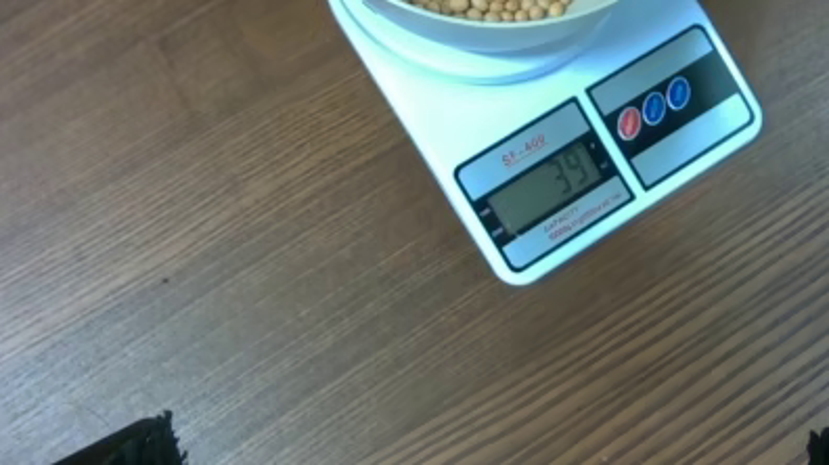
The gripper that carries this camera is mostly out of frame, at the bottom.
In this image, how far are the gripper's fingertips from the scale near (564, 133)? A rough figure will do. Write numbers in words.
twenty-three centimetres

